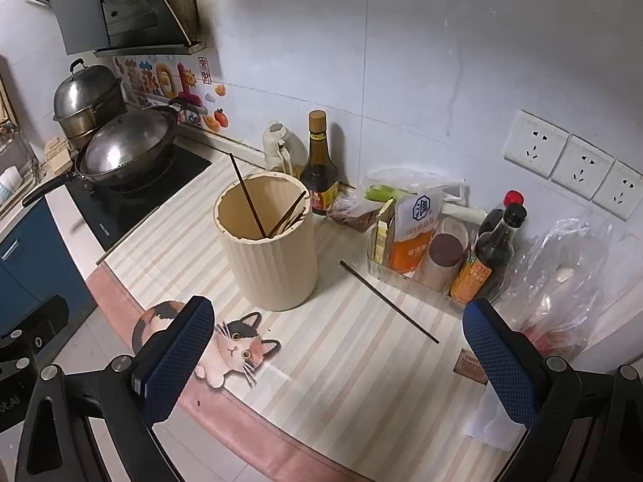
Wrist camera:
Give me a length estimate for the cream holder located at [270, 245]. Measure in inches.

Best guess, 9.5 in.

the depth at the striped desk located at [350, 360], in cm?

Close to 46.0 cm.

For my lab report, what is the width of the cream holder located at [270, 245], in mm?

That'd be about 136 mm.

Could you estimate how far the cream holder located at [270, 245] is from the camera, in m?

I'd estimate 0.385 m.

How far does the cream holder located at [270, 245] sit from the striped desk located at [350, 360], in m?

They're about 0.241 m apart.

